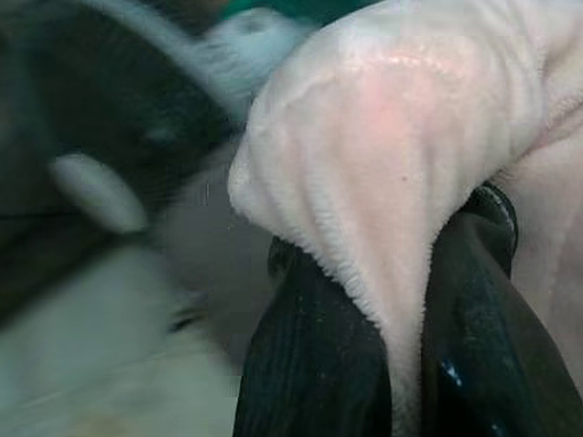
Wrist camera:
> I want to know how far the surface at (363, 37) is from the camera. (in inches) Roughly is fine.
~3 in
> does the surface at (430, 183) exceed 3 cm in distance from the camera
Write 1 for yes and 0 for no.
1
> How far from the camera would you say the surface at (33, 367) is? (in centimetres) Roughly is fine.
~93 cm
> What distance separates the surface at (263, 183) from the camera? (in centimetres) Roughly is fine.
~7 cm
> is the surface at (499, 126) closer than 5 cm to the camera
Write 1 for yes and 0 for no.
0
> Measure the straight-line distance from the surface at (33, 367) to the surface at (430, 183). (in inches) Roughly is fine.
~39 in
